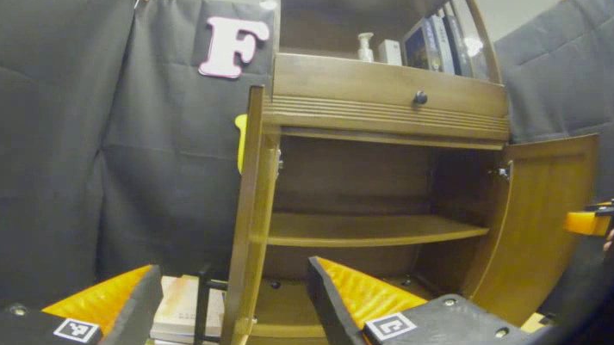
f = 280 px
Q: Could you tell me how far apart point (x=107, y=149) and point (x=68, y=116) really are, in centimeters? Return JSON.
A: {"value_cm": 27.8}
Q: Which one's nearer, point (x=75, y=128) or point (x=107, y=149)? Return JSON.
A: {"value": "point (x=75, y=128)"}
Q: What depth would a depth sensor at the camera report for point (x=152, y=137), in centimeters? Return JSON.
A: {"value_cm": 97.6}
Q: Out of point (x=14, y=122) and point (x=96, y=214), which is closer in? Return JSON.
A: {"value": "point (x=14, y=122)"}
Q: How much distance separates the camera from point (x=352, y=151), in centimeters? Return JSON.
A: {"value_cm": 95.8}
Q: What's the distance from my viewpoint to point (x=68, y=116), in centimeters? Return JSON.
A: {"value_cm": 64.4}
